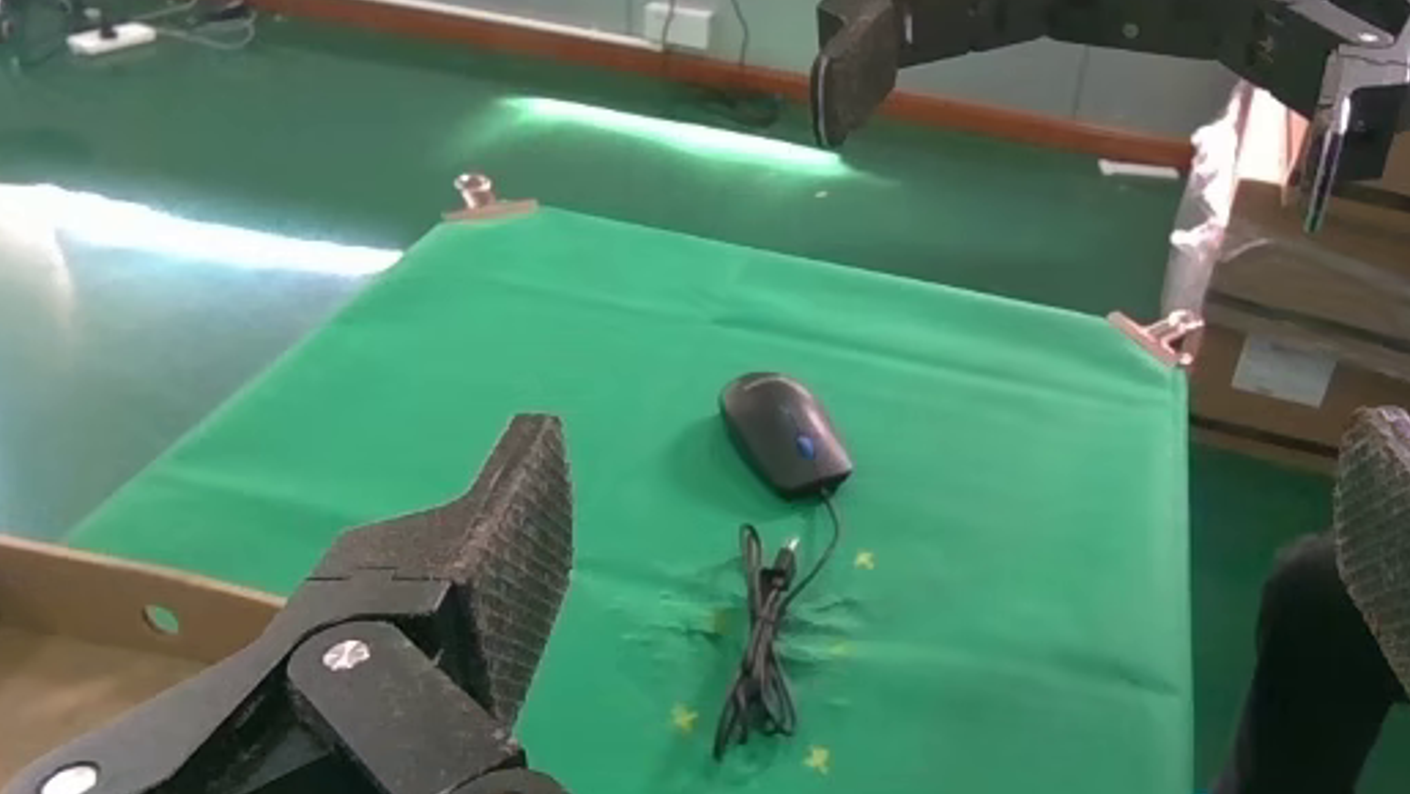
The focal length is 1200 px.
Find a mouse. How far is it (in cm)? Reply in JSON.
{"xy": [787, 436], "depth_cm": 72.5}
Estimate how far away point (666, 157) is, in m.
2.899
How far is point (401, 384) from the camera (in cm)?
78.4
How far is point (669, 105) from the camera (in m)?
3.221
